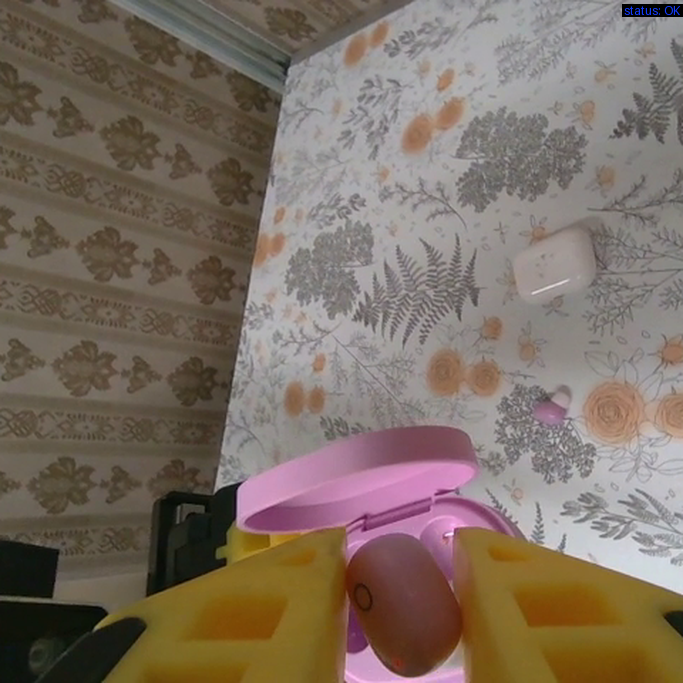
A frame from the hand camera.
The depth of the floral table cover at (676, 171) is 355 millimetres.
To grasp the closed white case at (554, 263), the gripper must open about 58 millimetres.
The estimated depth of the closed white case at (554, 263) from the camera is 384 millimetres.
